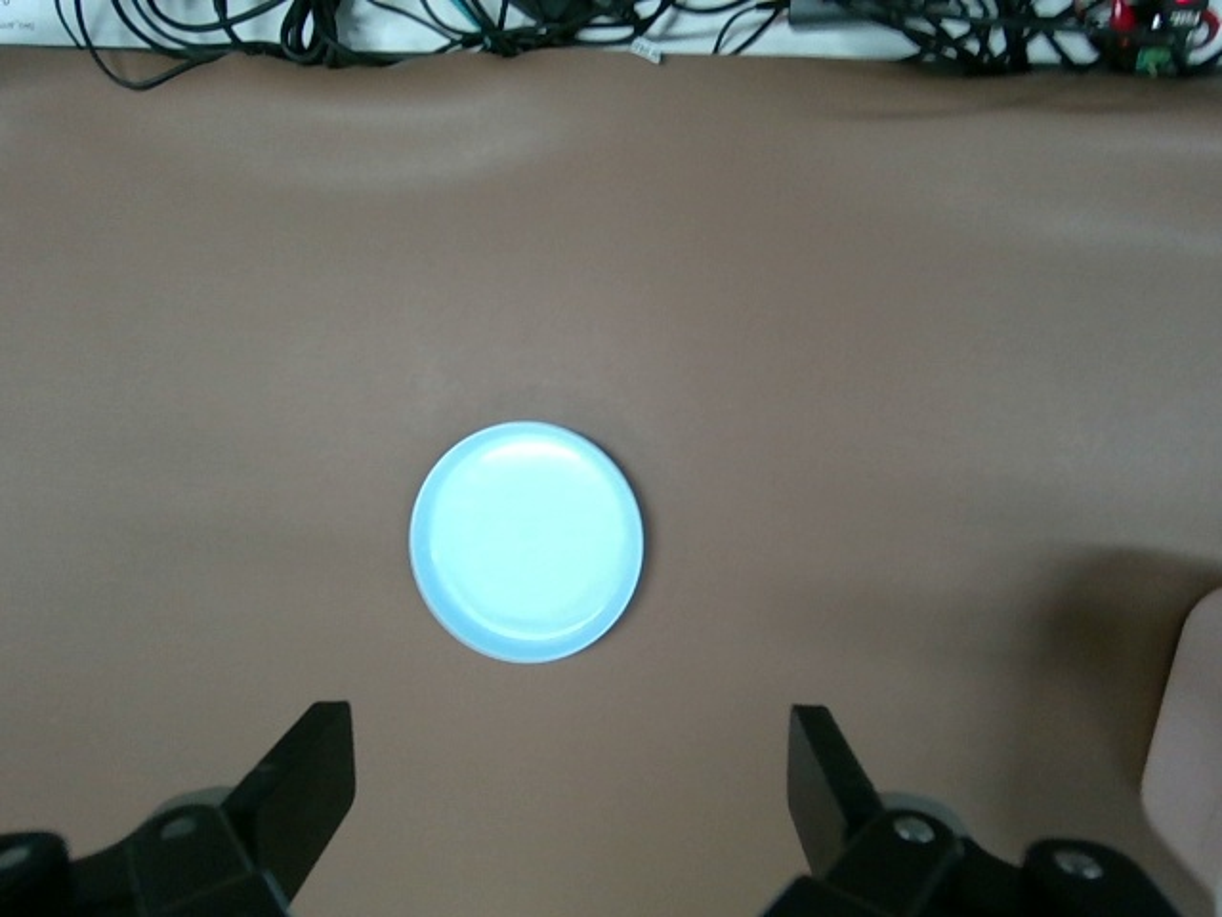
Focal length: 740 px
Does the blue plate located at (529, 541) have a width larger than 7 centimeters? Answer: Yes.
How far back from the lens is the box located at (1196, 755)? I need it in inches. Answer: 18 inches.
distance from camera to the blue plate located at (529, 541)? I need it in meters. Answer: 0.58 meters.
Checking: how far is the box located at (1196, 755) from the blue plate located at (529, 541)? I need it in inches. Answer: 18 inches.
